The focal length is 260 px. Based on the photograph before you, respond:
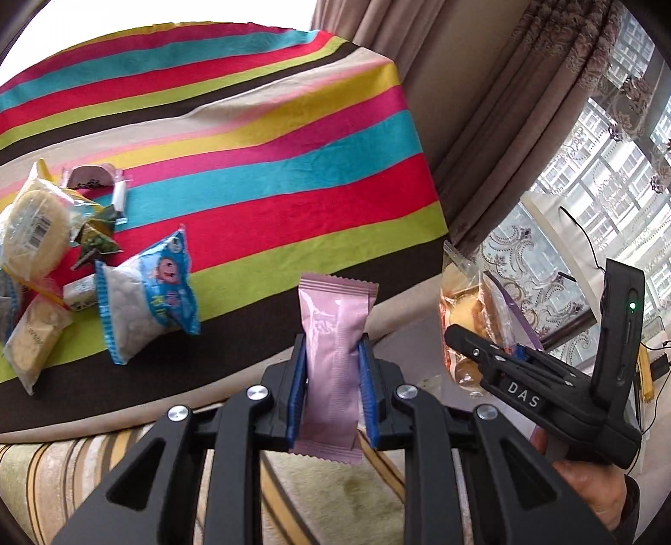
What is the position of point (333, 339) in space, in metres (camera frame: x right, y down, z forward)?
(-0.001, 0.030, 0.116)

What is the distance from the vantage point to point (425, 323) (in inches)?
11.43

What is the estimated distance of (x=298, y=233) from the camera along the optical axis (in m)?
0.258

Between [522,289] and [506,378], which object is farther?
[522,289]

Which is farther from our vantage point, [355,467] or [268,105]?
[268,105]

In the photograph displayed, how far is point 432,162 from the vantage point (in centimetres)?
85.7

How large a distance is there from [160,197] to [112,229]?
0.070m

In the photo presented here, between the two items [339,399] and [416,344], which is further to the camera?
[416,344]

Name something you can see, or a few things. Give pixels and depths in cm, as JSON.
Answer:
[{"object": "pink sachet", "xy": [335, 360], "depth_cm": 11.0}]

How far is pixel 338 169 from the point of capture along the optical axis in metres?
0.332

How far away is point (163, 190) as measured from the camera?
0.232m

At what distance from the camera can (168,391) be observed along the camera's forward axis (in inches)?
5.42

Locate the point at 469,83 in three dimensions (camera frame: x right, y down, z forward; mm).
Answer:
(394, -562, 559)

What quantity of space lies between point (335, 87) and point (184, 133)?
228mm

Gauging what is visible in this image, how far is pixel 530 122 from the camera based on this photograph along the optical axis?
0.476m

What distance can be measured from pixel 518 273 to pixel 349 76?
1.083m

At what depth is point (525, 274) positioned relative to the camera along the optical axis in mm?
959

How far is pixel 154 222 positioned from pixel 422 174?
31.7 cm
